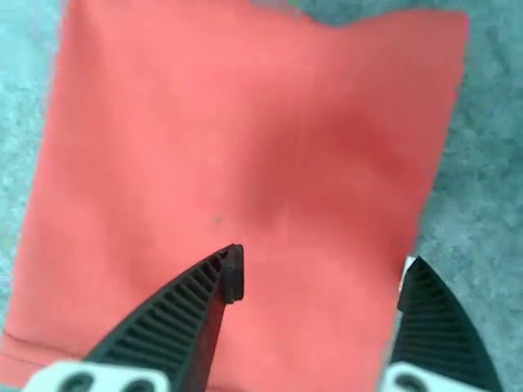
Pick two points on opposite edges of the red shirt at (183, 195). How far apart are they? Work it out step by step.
Physical size ≈ 17.6 cm
Endpoints: (33, 187), (421, 209)
Size in the image = √((421 - 33)² + (209 - 187)²) = 389 px
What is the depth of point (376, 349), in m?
0.145
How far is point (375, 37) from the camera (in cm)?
13.8
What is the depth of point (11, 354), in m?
0.180
